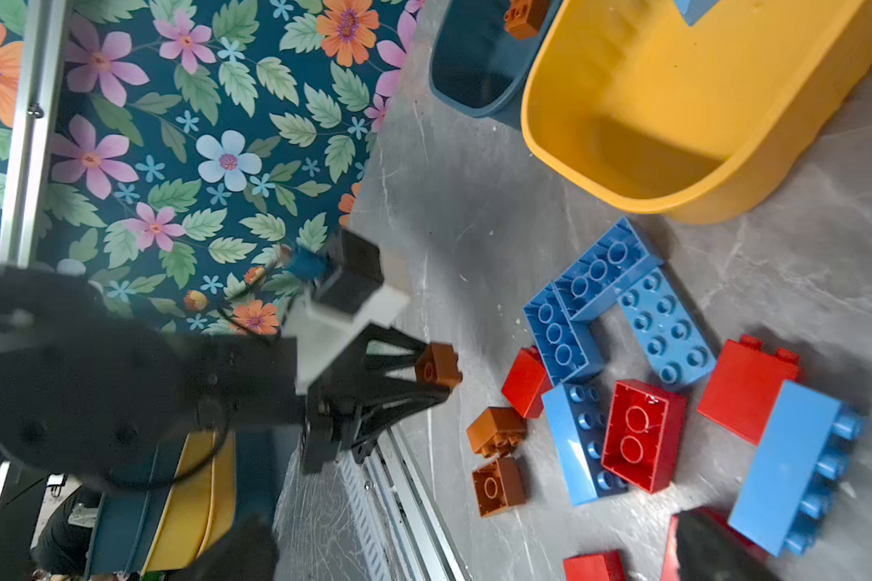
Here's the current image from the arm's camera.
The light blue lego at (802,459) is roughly 33 mm across.
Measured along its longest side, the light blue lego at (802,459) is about 62 mm.
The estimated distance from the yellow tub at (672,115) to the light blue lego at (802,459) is 194 mm.
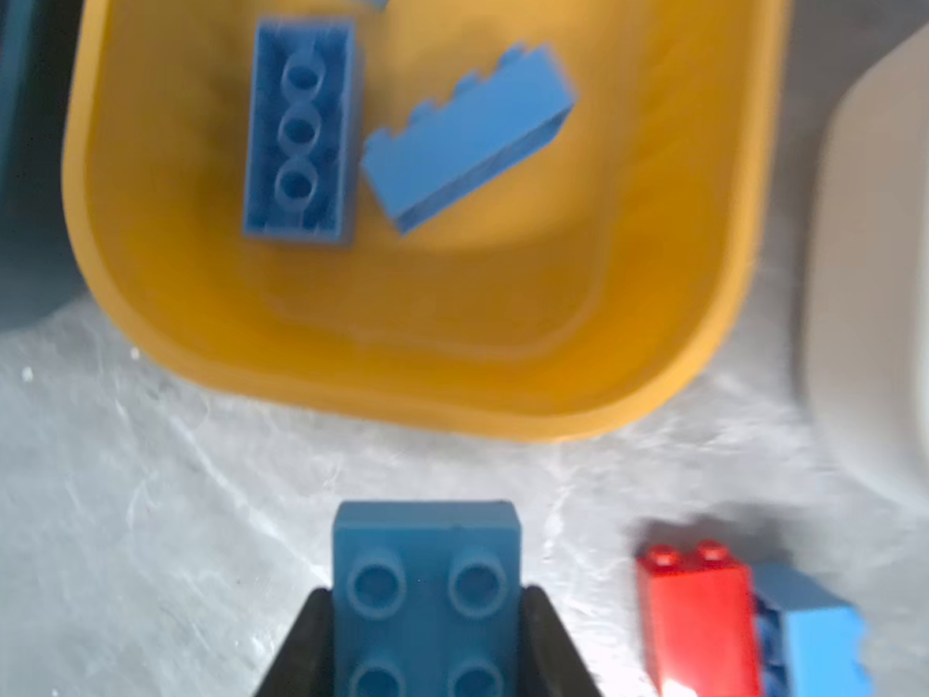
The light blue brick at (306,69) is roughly 34 mm across.
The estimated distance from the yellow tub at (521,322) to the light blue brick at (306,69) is 105 mm.
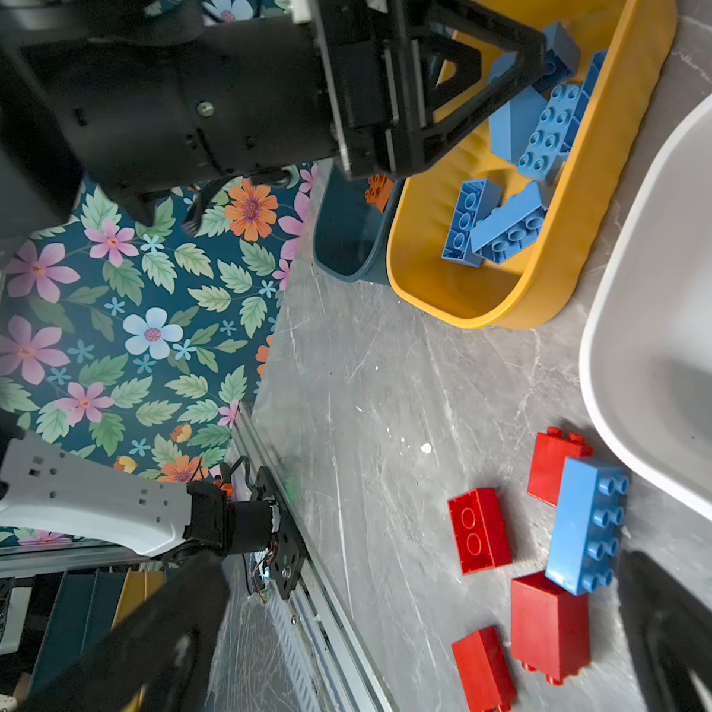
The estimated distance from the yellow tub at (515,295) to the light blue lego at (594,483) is 104 mm.
